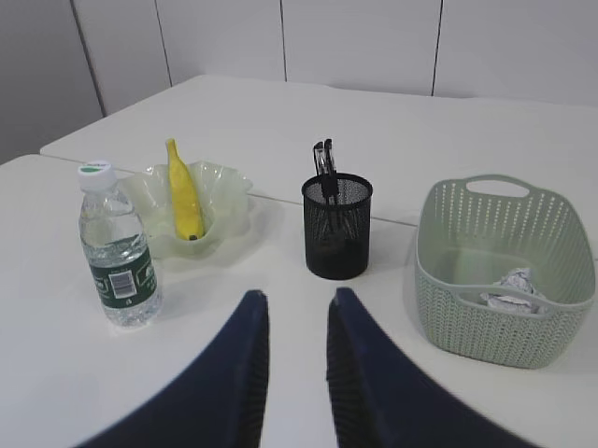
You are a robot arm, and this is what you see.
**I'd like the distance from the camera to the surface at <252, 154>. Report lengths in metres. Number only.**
0.889

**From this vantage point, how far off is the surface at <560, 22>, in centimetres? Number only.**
95.3

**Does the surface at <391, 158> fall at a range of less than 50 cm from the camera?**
No.

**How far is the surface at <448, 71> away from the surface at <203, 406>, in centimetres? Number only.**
115.3

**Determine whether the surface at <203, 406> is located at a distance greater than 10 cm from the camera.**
No.

